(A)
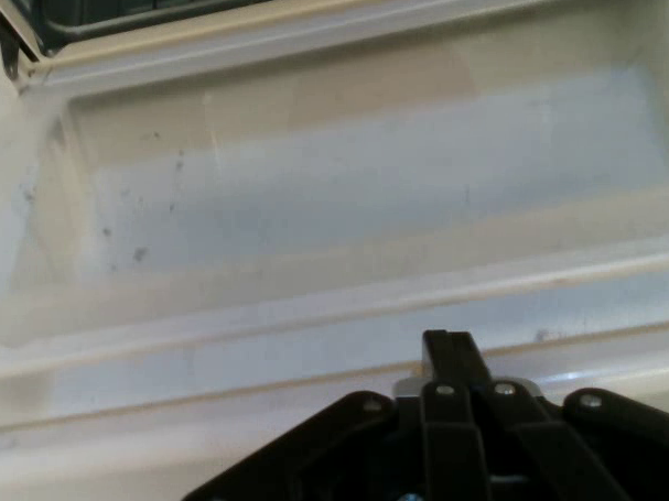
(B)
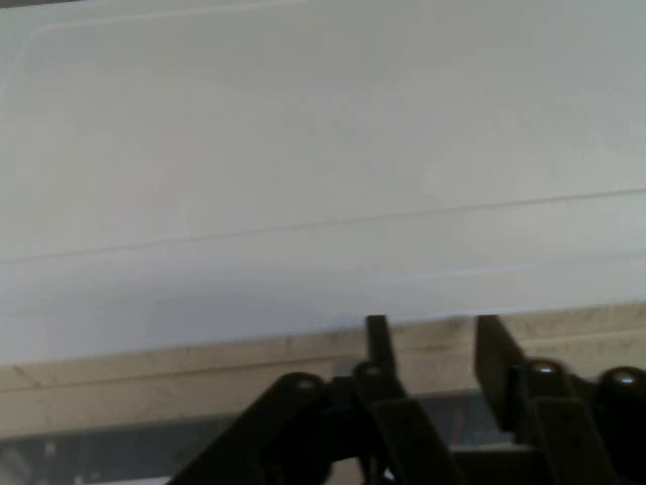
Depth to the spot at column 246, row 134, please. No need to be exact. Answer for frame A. 39 cm
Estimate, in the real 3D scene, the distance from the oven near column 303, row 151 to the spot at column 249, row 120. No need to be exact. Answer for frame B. 4 cm
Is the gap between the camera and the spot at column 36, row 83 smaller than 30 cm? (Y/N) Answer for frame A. N
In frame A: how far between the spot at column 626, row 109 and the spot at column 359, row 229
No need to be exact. 15 cm
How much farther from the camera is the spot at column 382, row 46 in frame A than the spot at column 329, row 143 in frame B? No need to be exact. 12 cm
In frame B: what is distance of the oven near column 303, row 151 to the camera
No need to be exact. 27 cm
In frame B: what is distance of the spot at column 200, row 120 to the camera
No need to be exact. 30 cm
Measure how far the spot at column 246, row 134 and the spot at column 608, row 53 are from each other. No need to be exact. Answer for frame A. 21 cm
